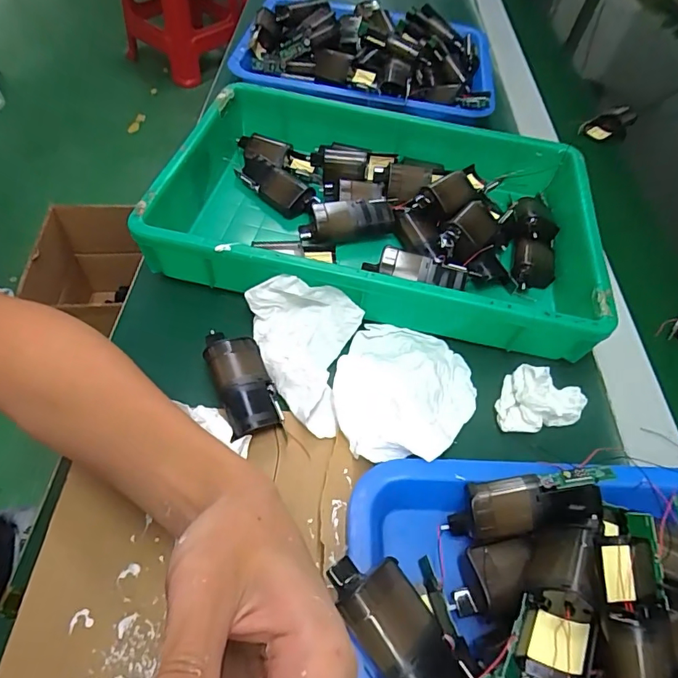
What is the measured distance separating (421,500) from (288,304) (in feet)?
0.578

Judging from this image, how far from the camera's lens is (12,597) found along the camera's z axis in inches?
10.32

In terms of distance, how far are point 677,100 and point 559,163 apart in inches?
38.08

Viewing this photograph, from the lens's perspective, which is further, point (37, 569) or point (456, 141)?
point (456, 141)

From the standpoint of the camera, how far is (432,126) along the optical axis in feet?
1.589

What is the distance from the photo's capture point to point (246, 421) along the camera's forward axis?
309mm

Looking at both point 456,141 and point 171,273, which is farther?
point 456,141

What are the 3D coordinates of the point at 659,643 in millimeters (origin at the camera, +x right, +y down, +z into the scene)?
(140, 133, 204)

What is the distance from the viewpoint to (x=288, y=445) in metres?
0.324

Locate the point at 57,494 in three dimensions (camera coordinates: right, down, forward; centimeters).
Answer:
(-17.8, 9.8, 29.5)

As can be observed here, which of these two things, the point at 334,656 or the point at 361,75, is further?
the point at 361,75

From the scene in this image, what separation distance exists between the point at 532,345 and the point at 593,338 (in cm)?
4.6

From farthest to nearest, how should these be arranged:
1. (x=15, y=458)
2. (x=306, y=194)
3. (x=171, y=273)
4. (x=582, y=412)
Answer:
(x=15, y=458) → (x=306, y=194) → (x=171, y=273) → (x=582, y=412)

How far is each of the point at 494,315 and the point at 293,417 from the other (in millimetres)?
164

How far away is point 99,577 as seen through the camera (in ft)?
0.883

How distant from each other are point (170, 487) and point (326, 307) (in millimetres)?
188

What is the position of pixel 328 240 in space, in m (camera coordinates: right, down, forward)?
(-0.009, -0.093, 0.435)

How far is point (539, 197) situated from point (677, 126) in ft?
3.429

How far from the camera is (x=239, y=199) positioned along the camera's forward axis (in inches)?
18.83

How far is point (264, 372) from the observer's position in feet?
1.107

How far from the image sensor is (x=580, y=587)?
0.229 meters

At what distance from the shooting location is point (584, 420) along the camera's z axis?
1.163 feet

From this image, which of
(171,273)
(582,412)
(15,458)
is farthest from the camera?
(15,458)
